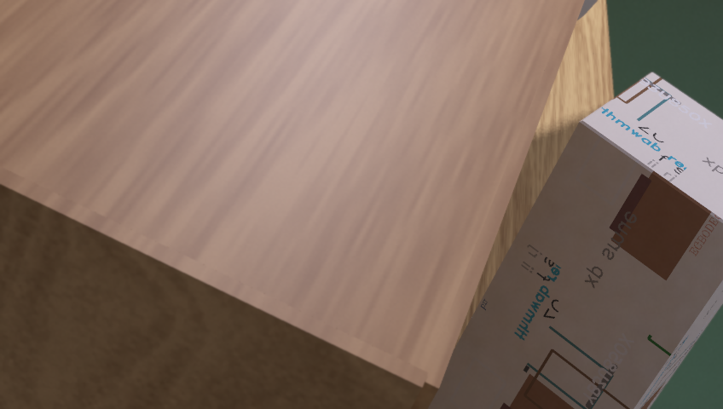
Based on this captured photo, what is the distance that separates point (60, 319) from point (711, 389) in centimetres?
174.5

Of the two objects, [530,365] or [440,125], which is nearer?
[440,125]

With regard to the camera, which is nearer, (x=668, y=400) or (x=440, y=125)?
(x=440, y=125)

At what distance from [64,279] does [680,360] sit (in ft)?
1.155

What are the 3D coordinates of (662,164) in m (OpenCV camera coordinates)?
(0.111, -0.015, 0.520)

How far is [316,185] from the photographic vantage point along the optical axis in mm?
345

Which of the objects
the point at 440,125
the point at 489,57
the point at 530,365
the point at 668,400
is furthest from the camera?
the point at 668,400

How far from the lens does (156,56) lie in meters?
0.363

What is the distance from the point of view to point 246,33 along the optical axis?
38.5 centimetres

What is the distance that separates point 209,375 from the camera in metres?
0.320

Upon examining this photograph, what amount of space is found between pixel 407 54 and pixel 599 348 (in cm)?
19.8

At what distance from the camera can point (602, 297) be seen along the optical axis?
1.794 feet

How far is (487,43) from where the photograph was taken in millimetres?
426

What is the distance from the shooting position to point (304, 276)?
1.045 feet

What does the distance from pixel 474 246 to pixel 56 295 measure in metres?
0.102

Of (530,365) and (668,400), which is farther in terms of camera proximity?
(668,400)

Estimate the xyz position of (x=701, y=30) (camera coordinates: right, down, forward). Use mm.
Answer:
(675, -347, 2802)

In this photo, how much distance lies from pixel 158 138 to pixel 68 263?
41 mm

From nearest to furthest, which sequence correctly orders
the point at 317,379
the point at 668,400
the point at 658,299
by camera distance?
the point at 317,379 → the point at 658,299 → the point at 668,400

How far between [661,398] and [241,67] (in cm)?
162.8

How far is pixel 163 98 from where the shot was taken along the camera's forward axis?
13.80 inches

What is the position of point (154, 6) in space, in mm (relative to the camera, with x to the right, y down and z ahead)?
(-56, -53, 380)

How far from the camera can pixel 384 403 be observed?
1.015ft
